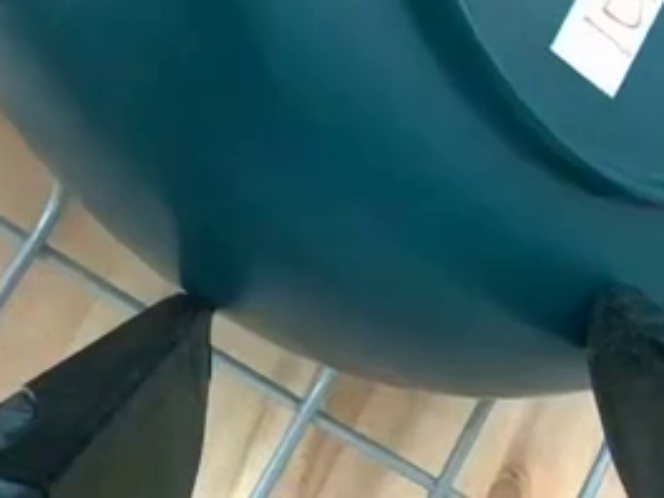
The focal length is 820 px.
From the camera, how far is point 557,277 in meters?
0.101

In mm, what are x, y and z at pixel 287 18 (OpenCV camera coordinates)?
(-4, -23, 78)

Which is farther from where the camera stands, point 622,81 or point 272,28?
point 622,81

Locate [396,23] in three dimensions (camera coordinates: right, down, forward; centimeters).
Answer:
(0.7, -2.3, 8.2)

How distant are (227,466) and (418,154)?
71 mm

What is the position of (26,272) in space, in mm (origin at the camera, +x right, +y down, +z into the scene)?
(-47, 4, 127)

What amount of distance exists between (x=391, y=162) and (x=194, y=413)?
37 mm

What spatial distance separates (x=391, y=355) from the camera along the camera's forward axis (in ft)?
0.342

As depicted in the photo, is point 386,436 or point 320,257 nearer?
point 320,257

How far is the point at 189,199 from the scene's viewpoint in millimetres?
88

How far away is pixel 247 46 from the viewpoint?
7.8cm

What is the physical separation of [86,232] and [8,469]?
71mm

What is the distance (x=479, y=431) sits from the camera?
0.145 meters

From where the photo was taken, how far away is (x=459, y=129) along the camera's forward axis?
0.089m

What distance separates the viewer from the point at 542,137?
0.298 feet

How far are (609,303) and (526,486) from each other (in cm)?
5.7

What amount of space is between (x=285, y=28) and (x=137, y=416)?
0.129 ft

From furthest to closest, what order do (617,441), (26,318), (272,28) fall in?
(26,318), (617,441), (272,28)

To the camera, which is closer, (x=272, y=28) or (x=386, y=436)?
(x=272, y=28)

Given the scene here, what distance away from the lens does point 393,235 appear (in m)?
0.091

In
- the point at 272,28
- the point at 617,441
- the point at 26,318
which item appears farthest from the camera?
the point at 26,318

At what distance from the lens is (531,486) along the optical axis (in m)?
0.147

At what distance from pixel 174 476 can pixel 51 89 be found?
0.043 meters
